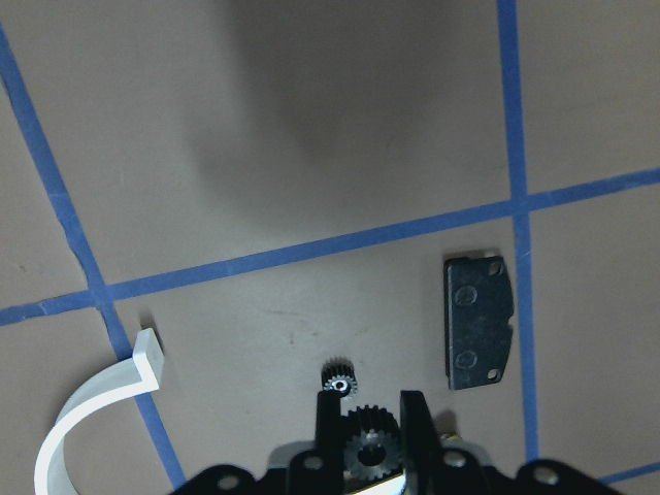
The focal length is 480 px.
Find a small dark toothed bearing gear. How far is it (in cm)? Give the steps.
Pixel: (337, 375)
Edges: (322, 379), (356, 379)
Size in the image = 356 - 322 = 34 px
Actual size: about 2.1 cm
Distance = focal length * actual size / size in the image = 480 * 2.1 / 34 = 29.6 cm
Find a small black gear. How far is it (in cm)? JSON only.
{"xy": [372, 451], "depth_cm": 15.5}
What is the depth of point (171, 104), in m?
0.233
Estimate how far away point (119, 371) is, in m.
0.270
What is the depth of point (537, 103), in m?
0.258
